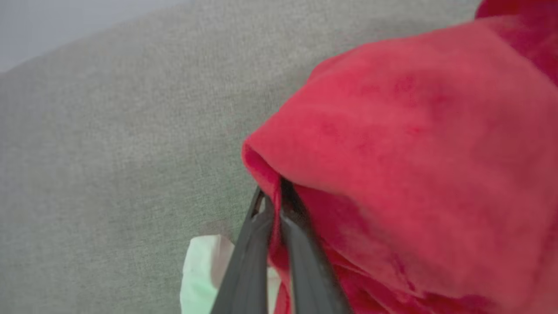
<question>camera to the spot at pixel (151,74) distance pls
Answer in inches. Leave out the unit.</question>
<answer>6.5</answer>
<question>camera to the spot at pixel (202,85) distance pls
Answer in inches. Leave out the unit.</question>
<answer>6.2</answer>
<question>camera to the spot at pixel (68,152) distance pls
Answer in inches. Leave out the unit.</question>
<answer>6.3</answer>
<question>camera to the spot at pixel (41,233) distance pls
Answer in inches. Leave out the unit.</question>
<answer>5.9</answer>
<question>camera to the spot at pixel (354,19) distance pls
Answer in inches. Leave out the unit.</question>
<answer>6.2</answer>
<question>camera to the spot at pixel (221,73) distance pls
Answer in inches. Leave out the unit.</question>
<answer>6.2</answer>
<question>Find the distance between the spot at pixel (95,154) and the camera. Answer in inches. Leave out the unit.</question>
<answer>6.1</answer>
